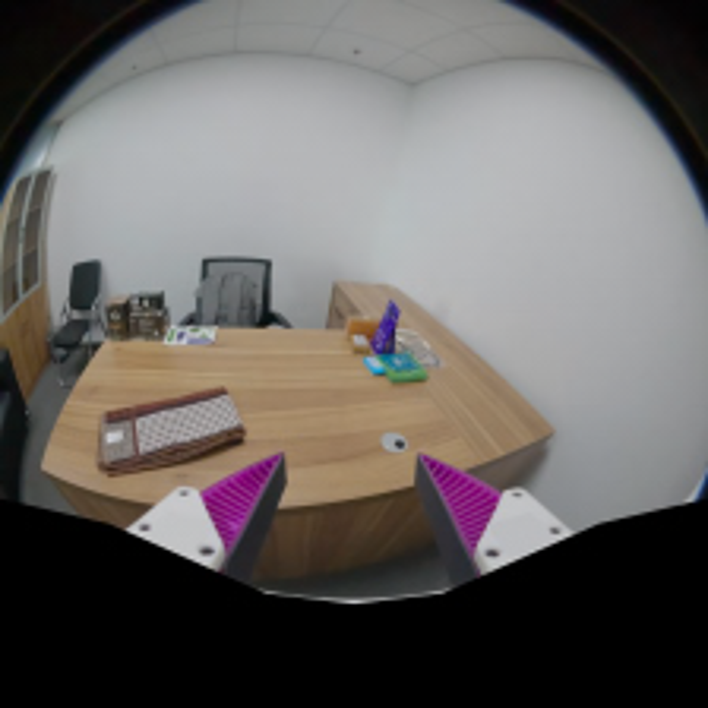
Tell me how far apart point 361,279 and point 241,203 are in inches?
45.34

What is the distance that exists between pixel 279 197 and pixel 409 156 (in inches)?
40.51

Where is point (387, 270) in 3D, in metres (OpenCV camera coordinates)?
(0.257, -0.650, 2.102)

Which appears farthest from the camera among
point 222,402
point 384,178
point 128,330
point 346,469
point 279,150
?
point 384,178

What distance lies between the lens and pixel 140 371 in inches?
24.85

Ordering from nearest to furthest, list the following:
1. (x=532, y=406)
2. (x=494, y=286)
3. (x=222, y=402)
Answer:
(x=222, y=402), (x=532, y=406), (x=494, y=286)

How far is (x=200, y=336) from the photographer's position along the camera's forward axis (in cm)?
87.2

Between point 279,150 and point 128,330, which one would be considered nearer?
point 128,330

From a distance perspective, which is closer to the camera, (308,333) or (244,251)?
(308,333)

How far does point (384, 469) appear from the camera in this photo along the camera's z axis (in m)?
0.570

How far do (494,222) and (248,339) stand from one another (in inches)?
48.87

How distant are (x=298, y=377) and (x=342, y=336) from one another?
0.350m

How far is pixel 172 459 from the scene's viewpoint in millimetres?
432

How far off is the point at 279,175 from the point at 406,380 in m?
1.655

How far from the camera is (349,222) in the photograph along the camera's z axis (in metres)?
1.972

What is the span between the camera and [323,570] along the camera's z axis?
0.843m

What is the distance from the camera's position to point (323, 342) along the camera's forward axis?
40.23 inches

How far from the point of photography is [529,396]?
1026 mm

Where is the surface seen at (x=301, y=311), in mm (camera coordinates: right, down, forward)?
(-427, -339, 2208)

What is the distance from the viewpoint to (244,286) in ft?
4.381

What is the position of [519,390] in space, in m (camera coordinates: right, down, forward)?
(0.742, 0.168, 1.075)

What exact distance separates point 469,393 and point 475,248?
31.99 inches

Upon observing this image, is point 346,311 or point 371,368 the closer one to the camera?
point 371,368
